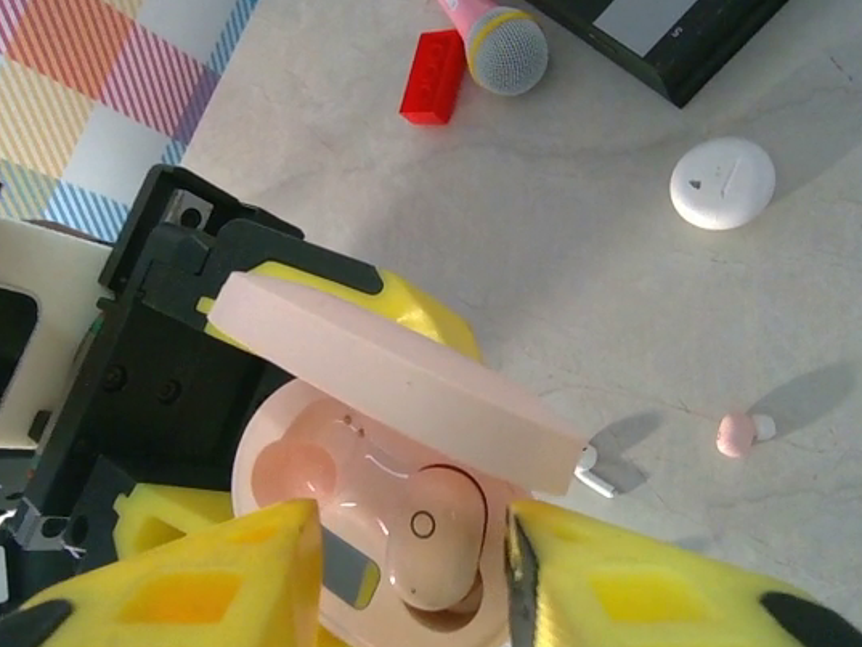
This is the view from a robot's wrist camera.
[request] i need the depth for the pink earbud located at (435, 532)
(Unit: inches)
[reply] 3.8
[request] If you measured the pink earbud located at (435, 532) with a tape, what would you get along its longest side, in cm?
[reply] 2.2
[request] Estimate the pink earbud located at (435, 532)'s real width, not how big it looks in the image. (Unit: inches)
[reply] 0.6
